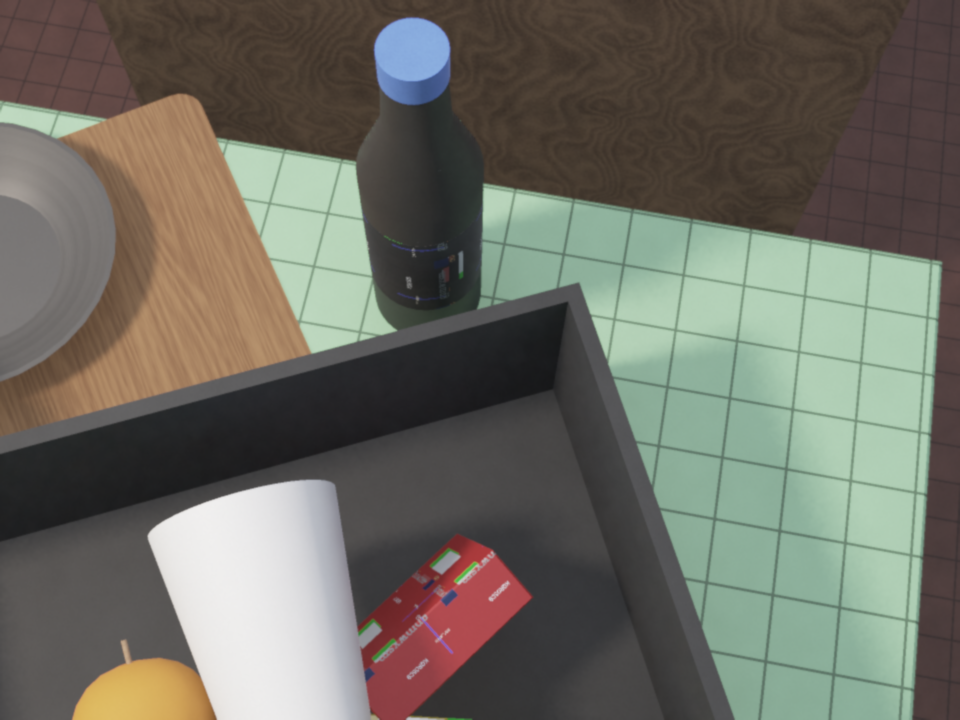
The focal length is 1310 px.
- So how far away from us is the bottle at [420, 184] in this picture?
- 585mm
- Find the depth of the box at [435, 625].
- 590mm
- How far is the point at [470, 161] from me, looking through this camera?
- 597mm
- Seen from the camera, which is farther off, the point at [519, 93] or the point at [410, 687]?
- the point at [519, 93]
